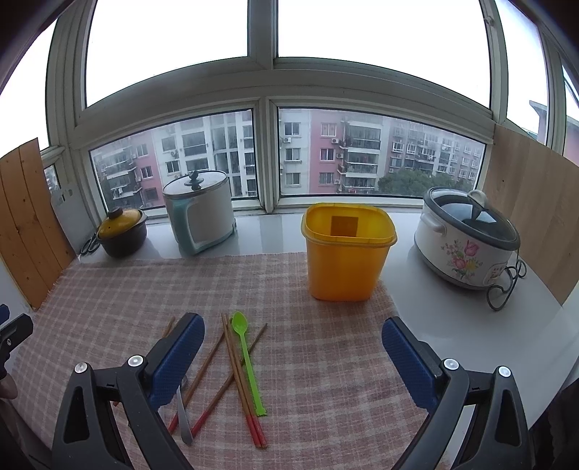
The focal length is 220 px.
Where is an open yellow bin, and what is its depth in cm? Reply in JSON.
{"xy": [347, 253], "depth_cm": 30.8}
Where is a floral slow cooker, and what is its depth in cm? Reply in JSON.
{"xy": [467, 239], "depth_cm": 32.3}
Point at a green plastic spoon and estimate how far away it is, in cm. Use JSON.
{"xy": [248, 356], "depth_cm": 29.4}
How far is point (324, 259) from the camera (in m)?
0.324
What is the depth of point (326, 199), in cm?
69.4
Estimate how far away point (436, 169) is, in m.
0.658
